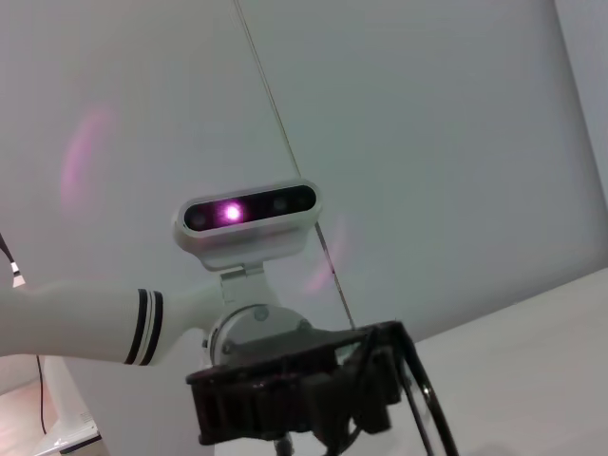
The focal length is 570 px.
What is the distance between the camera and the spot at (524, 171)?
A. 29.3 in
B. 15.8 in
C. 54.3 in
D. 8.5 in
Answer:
A. 29.3 in
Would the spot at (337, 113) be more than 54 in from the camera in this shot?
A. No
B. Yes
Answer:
A. No
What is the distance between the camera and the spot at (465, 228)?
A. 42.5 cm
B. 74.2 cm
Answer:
B. 74.2 cm
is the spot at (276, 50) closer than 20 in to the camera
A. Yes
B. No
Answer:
B. No
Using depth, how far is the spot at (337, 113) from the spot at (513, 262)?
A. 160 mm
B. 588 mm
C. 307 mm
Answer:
C. 307 mm
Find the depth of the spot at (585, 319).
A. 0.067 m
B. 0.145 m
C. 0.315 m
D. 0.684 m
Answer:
D. 0.684 m
